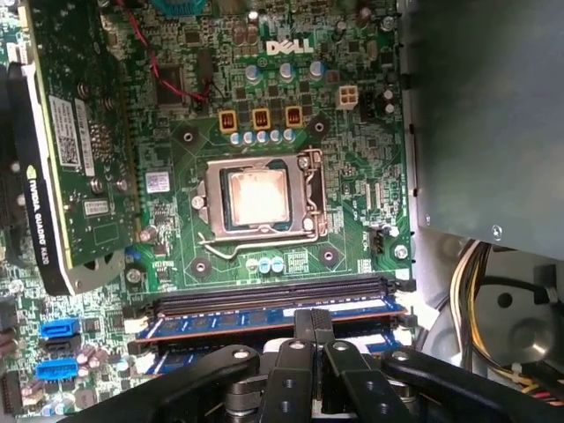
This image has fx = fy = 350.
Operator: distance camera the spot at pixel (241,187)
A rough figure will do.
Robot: 20 centimeters.
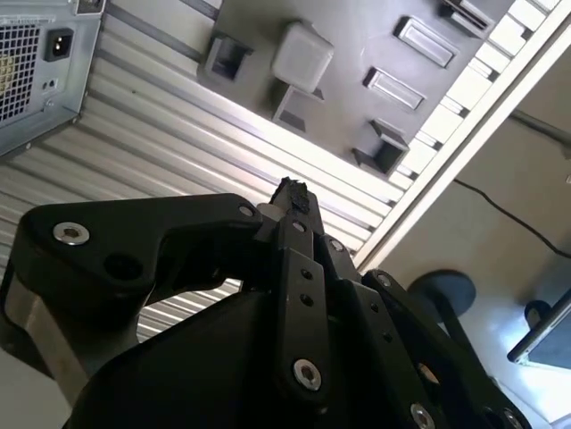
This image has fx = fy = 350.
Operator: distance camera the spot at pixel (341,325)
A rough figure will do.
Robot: 9 centimeters.
